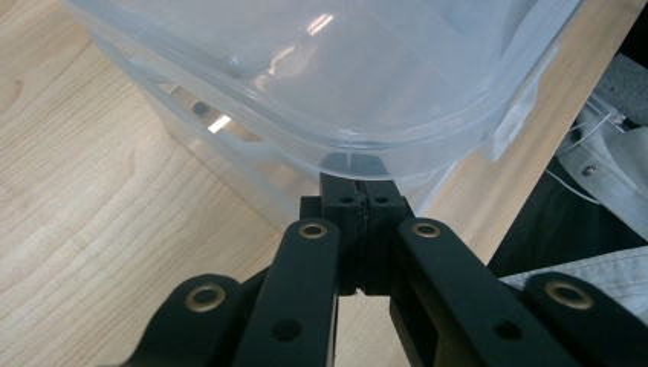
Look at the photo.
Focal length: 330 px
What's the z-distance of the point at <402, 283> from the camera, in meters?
Approx. 0.078m.

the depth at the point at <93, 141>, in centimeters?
Approx. 23.6cm.

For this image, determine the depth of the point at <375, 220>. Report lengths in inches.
Approx. 3.4in.

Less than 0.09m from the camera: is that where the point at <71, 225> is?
No.

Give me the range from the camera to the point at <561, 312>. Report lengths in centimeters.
Approx. 5.4cm.

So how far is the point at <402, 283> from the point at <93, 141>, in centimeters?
Approx. 24.7cm.

